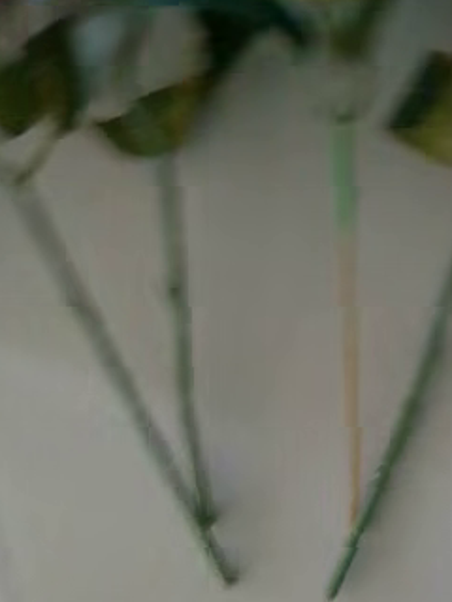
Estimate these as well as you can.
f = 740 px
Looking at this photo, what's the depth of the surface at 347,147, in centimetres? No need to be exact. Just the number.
28

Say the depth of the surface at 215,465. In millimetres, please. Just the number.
325

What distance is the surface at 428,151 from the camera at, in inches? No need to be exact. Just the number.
9

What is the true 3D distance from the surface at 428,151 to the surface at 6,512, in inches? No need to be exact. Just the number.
11

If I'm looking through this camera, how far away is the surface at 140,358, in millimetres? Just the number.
336

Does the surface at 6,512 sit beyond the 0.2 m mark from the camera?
yep

